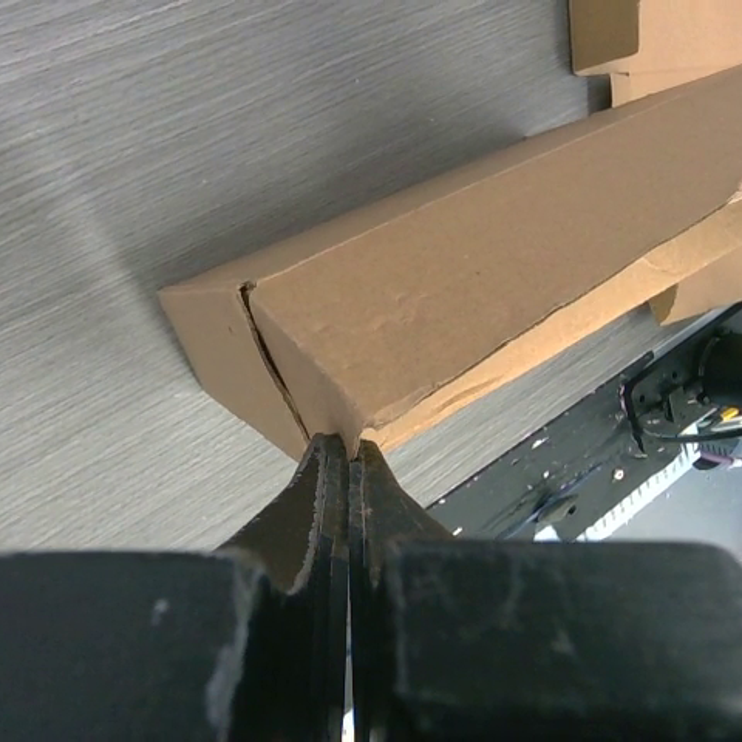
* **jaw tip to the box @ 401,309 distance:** 4 cm
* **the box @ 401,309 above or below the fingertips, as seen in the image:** above
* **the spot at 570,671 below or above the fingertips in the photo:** below
